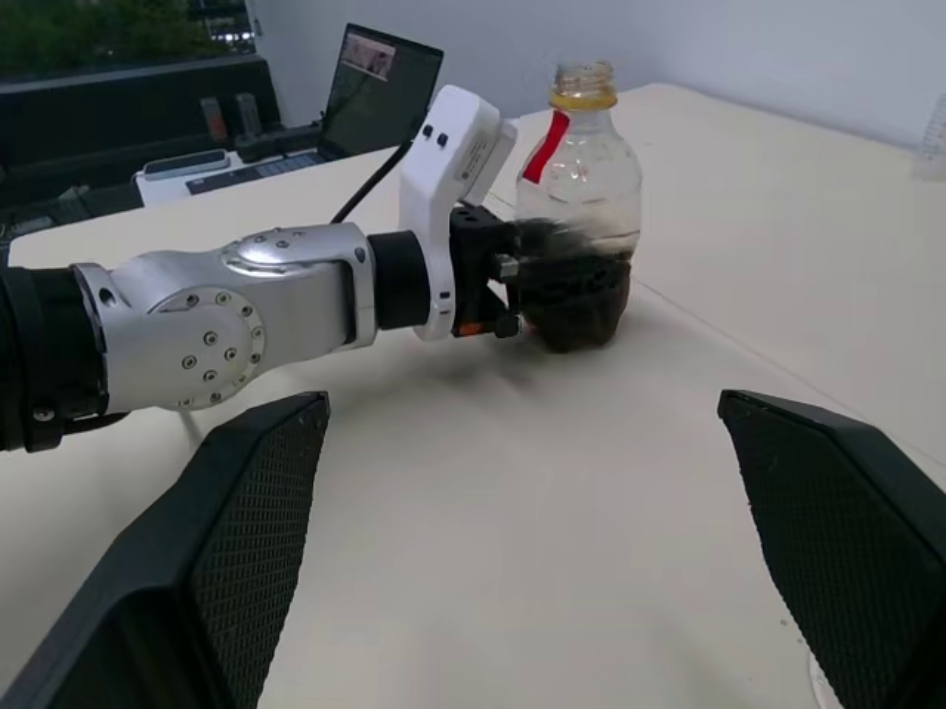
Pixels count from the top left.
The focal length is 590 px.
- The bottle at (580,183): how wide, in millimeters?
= 70
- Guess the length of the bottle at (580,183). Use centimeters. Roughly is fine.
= 15
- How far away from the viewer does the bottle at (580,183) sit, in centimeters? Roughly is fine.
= 31
